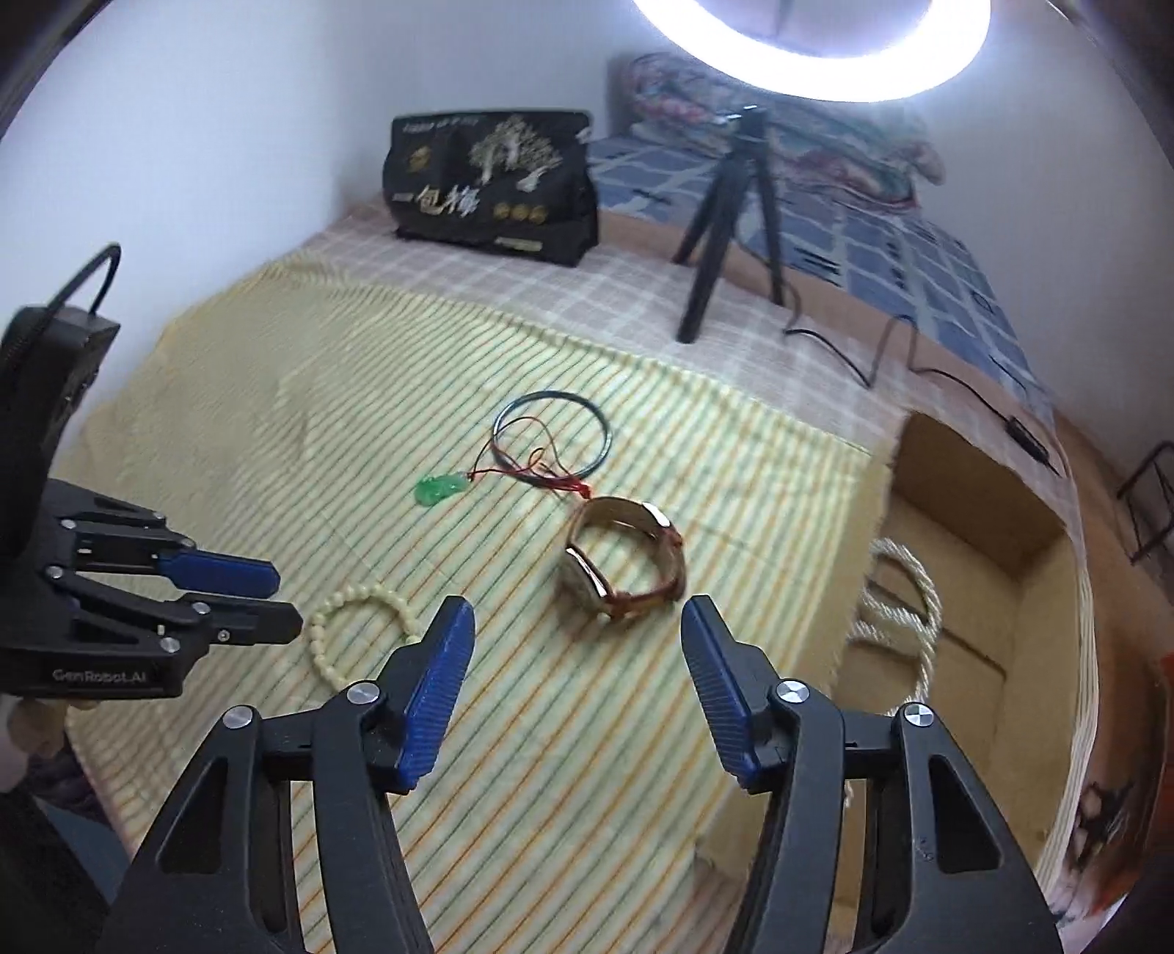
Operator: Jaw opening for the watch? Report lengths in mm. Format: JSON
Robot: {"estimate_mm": 56}
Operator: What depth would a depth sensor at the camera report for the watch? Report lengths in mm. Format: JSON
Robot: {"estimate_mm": 192}
